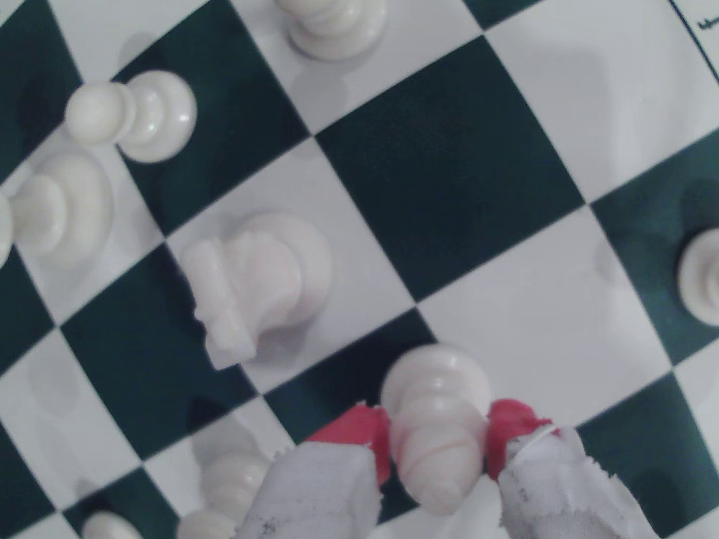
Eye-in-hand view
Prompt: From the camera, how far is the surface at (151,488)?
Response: Close to 14.4 cm.

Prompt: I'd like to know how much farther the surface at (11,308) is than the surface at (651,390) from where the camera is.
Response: The gap is 2.3 cm.

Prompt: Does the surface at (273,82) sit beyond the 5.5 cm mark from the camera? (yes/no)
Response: yes

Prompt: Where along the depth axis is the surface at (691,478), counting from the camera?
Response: Approximately 12.2 cm.

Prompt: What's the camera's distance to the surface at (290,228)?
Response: It's 12.2 cm away.

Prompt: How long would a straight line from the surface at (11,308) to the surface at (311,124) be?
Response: About 8.9 cm.

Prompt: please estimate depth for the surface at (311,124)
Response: The surface at (311,124) sits about 12.5 cm away.

